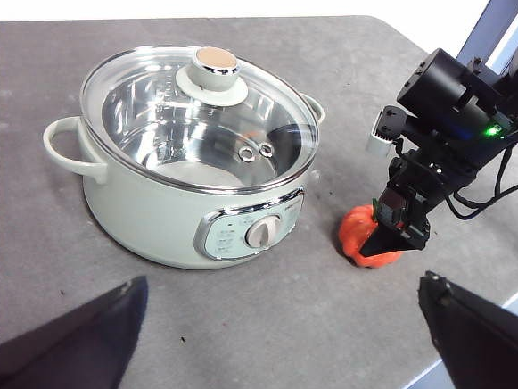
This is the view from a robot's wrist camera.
> would the sage-green pot be more than 17 cm across
Return a boolean.
True
> What is the distance between the camera and the sage-green pot?
Approx. 36.1 cm
> Tell me how far into the scene the pumpkin sits, measured from the camera.
Approx. 48.6 cm
> Not the pixel distance, the real one: how far is the sage-green pot at (173,214) from the pumpkin at (355,240)?
Approx. 22.5 cm
